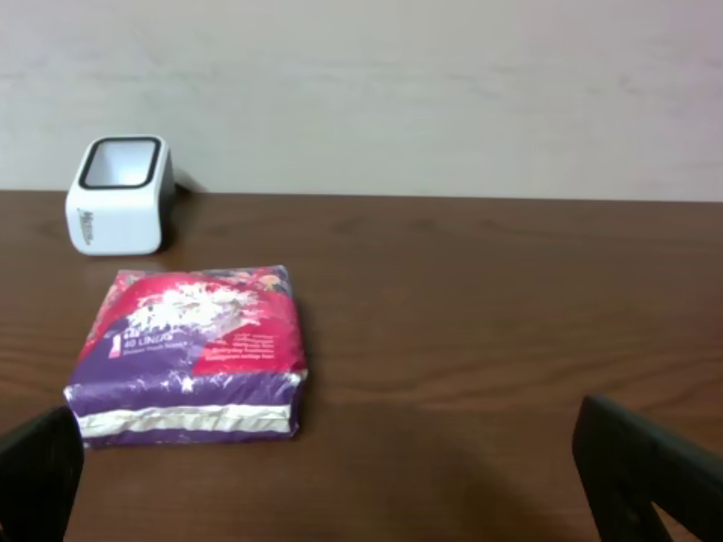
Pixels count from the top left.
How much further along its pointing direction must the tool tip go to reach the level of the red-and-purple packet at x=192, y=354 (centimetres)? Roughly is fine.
15 cm
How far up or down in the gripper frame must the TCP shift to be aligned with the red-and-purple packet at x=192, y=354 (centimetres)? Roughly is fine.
8 cm down
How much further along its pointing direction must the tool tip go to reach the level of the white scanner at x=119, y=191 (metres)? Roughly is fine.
0.37 m
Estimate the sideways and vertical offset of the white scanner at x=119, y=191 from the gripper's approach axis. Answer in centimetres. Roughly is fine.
19 cm left, then 5 cm down
